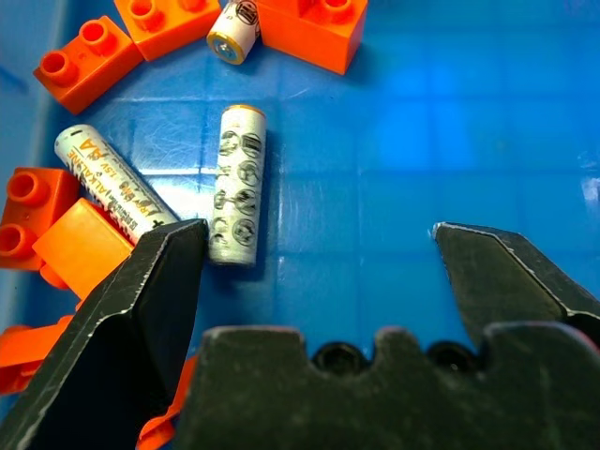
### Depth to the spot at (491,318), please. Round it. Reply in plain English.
3 in.

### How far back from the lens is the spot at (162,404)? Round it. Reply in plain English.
Estimated at 3 in.

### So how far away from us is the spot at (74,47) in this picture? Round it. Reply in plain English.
About 5 in from the camera.

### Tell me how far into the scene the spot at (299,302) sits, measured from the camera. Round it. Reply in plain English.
I'd say 4 in.

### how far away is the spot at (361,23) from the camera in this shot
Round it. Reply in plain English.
Roughly 5 in.

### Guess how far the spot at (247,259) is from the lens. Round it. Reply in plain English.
The depth is 4 in.

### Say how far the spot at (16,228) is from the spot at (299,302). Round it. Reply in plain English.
Estimated: 3 in.

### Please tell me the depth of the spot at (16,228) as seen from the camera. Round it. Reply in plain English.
It's roughly 4 in from the lens.

